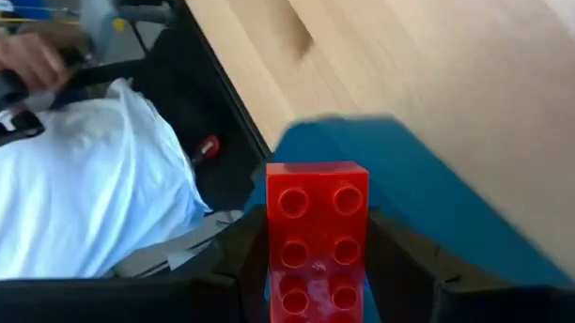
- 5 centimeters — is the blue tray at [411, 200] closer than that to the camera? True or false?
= False
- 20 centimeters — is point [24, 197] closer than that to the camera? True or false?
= False
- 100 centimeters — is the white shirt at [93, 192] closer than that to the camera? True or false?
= True
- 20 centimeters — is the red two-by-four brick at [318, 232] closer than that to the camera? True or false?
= True
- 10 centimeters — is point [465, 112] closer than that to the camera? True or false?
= False
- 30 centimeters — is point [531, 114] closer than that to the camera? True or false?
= True
